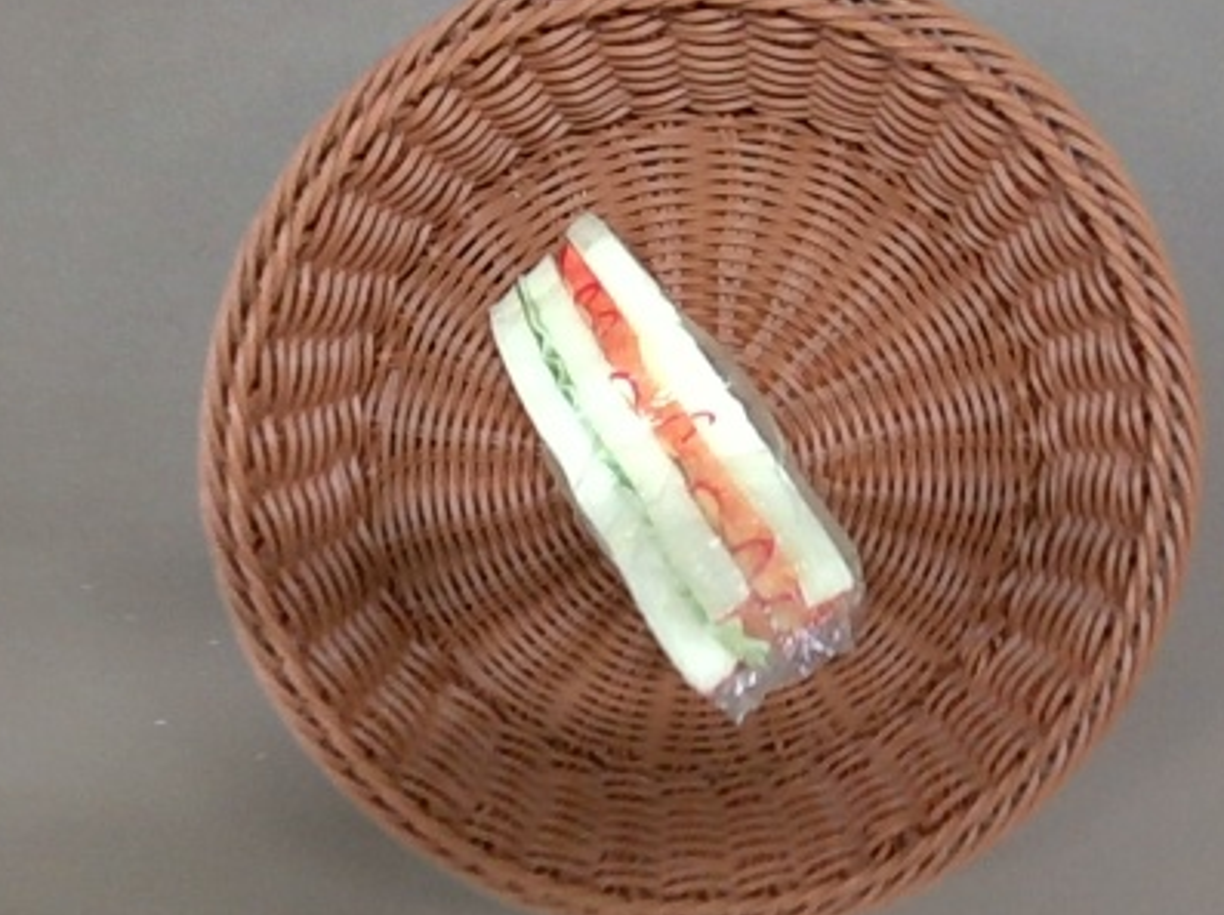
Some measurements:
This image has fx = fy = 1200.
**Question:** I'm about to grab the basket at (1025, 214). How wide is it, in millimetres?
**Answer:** 287 mm

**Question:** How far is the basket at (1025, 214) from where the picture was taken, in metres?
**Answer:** 0.354 m

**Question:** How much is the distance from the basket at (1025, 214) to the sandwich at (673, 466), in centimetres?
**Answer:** 14.0 cm

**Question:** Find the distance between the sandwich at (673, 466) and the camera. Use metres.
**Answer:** 0.301 m

